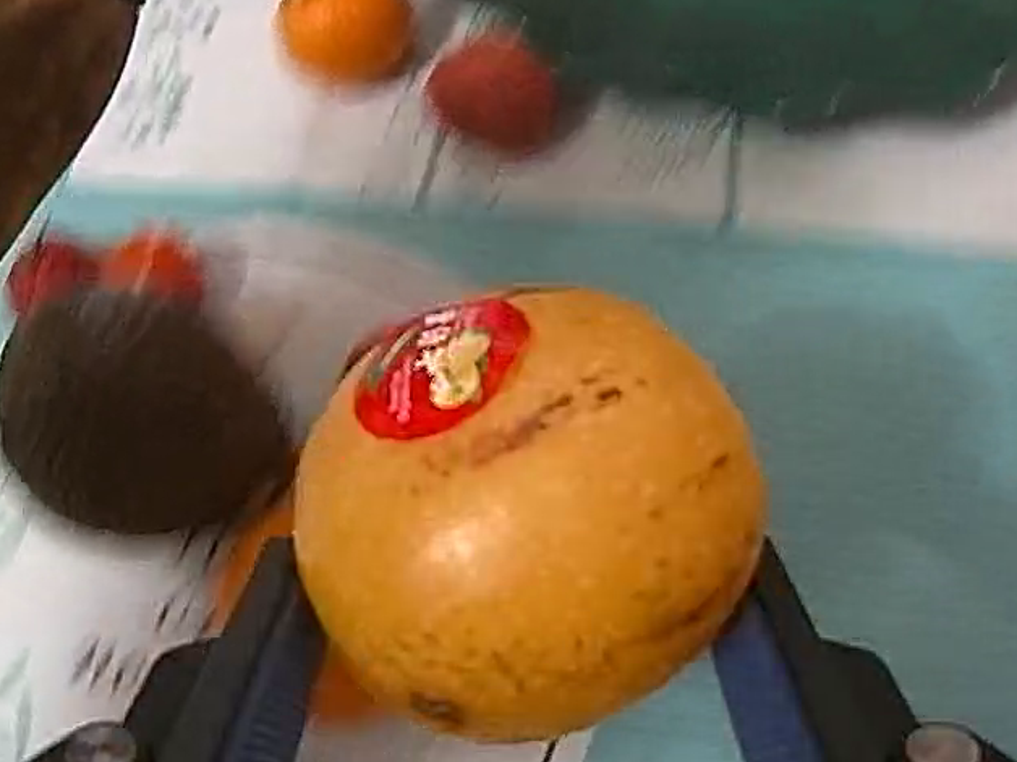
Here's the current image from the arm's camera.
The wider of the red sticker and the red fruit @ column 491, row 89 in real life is the red fruit.
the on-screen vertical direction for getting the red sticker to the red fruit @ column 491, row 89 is up
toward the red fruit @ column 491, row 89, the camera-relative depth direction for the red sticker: farther
